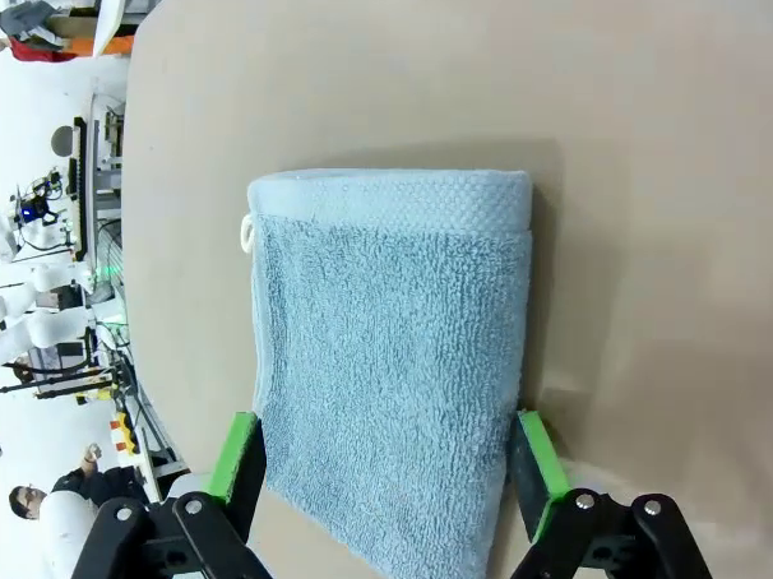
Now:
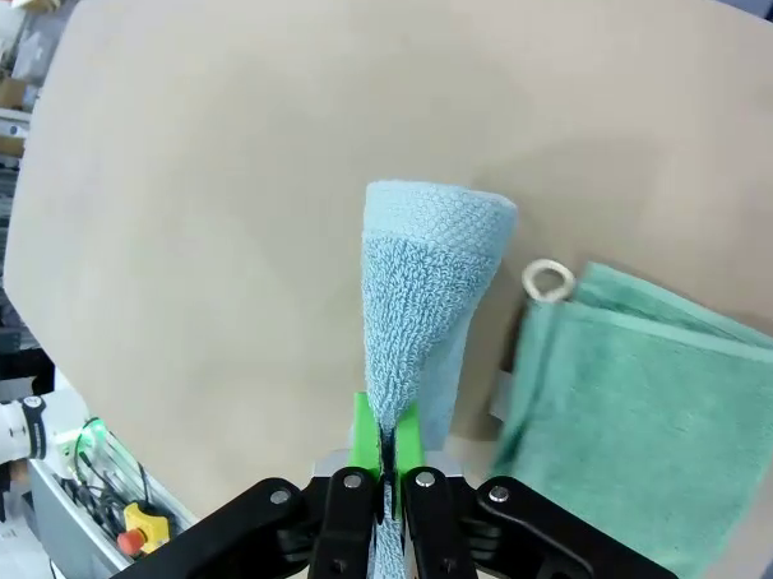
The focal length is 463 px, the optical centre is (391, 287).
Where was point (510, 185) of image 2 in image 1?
out of view
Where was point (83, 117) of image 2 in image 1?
[161, 169]
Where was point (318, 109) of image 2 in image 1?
[570, 82]
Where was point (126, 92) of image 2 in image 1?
[196, 124]
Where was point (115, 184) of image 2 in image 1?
[209, 266]
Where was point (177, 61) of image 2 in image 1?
[247, 57]
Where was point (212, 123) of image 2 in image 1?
[323, 152]
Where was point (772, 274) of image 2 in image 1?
out of view
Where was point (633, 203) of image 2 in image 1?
out of view
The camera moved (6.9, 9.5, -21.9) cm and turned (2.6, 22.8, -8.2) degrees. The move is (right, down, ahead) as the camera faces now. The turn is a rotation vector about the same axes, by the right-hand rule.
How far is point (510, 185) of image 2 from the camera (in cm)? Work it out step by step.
In image 1: out of view, so can't triangulate
Depth ≈ 29.2 cm
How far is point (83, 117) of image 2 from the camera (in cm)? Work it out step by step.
In image 1: (161, 169)
Lens distortion: too large to triangulate
Depth ≈ 55.2 cm
